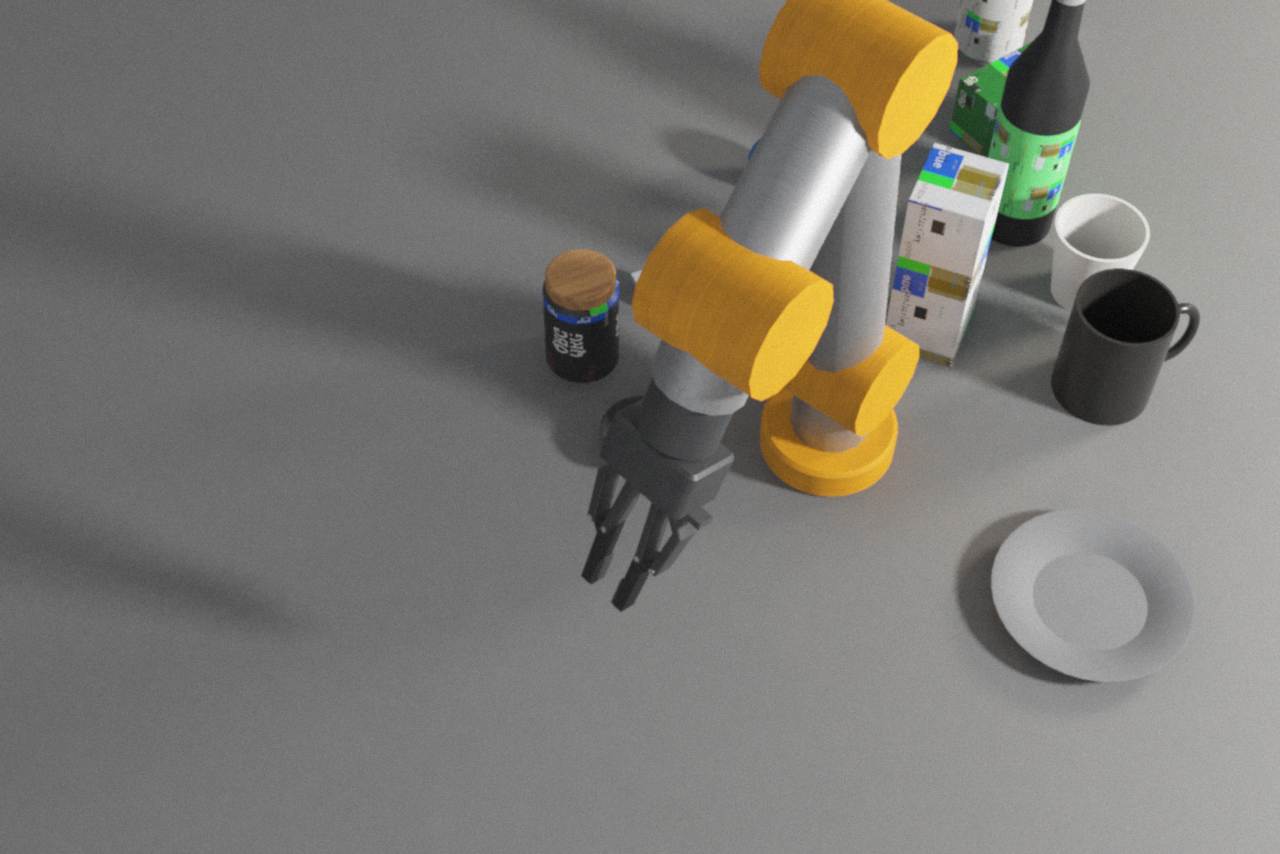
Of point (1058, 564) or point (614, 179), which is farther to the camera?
point (614, 179)

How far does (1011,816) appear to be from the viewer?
141.0 cm

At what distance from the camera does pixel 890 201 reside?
1322mm

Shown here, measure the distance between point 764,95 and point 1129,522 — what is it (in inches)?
24.85

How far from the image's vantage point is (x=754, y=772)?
143.0 centimetres

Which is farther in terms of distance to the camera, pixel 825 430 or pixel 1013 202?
pixel 1013 202

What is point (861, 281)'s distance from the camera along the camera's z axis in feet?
4.53

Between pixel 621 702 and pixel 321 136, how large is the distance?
73.2 cm

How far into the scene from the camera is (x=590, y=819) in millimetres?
1405

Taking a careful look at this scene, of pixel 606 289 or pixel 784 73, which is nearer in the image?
pixel 784 73

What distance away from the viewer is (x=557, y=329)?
1.61m

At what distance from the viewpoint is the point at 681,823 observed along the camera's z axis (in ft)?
4.60

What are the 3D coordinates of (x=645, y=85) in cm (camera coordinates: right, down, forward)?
(0.6, -36.6, 191.5)

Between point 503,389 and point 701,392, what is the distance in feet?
1.57

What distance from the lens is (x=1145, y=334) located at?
1648mm

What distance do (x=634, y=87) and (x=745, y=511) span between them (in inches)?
21.94

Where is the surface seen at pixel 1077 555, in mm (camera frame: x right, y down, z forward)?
(380, 112, 1554)
